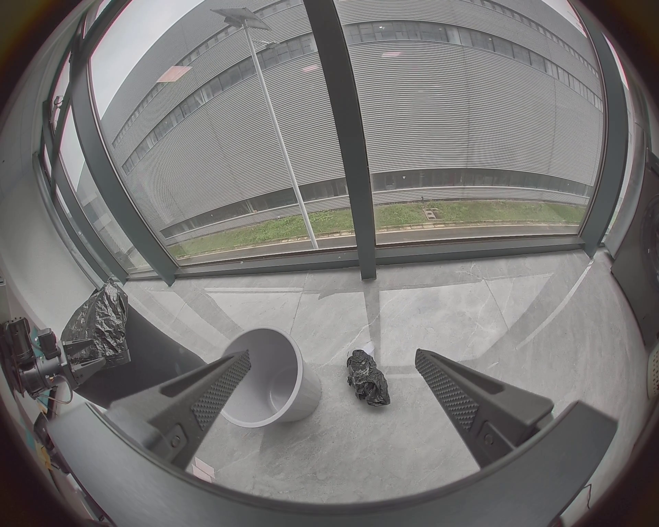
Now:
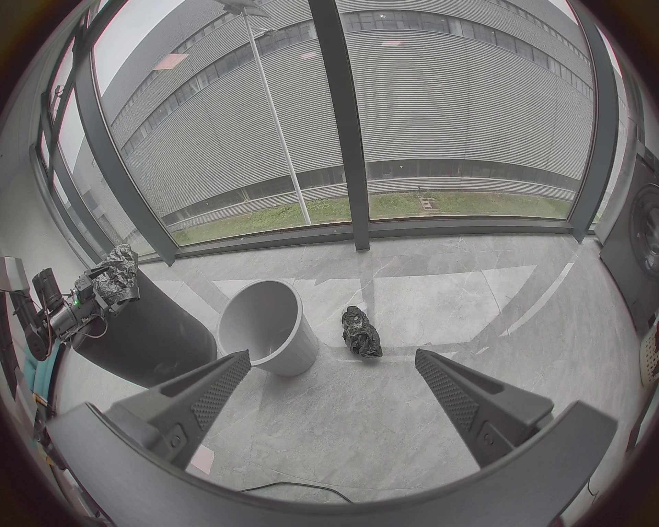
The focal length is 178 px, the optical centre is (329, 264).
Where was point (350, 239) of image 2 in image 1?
[356, 267]
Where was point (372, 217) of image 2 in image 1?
[378, 238]
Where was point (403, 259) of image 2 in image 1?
[413, 290]
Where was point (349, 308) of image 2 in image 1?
[355, 352]
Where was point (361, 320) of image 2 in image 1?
[367, 366]
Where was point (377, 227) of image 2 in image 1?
[384, 254]
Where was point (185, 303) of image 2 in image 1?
[183, 329]
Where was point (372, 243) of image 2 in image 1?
[379, 271]
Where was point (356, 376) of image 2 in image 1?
[362, 422]
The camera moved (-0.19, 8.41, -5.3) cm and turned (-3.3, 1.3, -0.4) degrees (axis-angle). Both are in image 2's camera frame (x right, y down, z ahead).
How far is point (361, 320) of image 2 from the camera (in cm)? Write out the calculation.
Match in image 1: (367, 366)
Lens distortion: too large to triangulate
Estimated depth ≈ 50.4 cm
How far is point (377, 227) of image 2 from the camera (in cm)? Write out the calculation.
Match in image 1: (384, 254)
Lens distortion: small
With the camera's turn undone = (384, 254) rotated by (3.3, -1.3, 0.4) degrees = (380, 244)
Disparity in y = 244 − 227 = 17 px
Pixels from centre = 244 − 264 = -20 px
Depth = (focal length × move down − pixels from centre × move ahead) / disparity = (178 × 8.41 − (-20) × (-5.3)) / 17 = (1496.98 − 106) / 17 = 1390.98 / 17 = 81.8 cm
